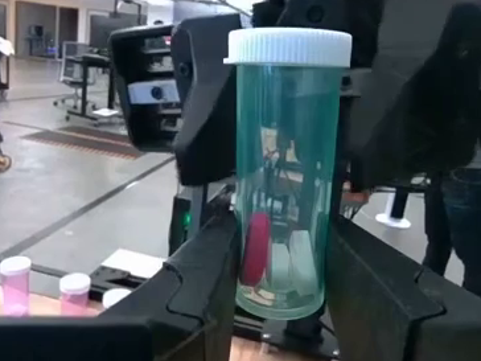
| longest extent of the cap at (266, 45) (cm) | 2.6 |
